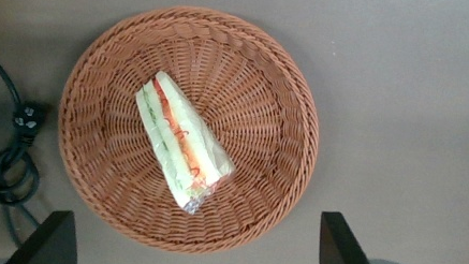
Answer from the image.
If I'm looking through this camera, how far away is the sandwich near x=182, y=140? 16.8 inches.
Teleop here, how wide is the basket near x=101, y=78 so I can set the jaws? 11.4 inches.
